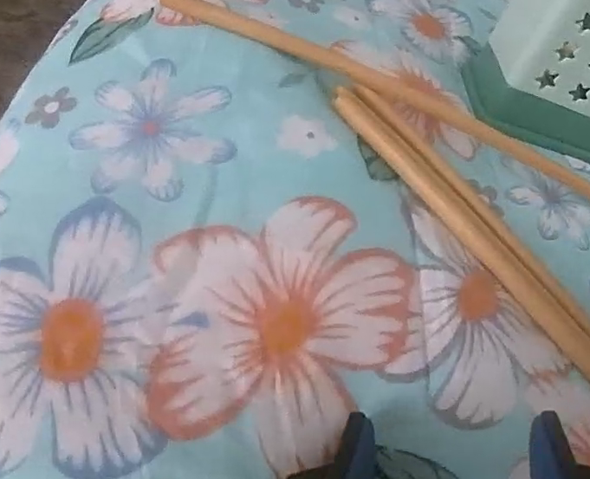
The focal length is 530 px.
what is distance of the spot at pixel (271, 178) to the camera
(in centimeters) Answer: 15.5 cm
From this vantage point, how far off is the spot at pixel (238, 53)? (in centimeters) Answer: 18.0 cm
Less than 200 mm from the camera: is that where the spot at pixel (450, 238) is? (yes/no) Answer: Yes
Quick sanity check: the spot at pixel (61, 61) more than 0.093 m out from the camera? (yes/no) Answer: Yes
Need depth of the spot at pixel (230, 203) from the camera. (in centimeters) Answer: 14.7 cm
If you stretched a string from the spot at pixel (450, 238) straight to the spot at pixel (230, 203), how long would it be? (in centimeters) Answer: 6.9 cm
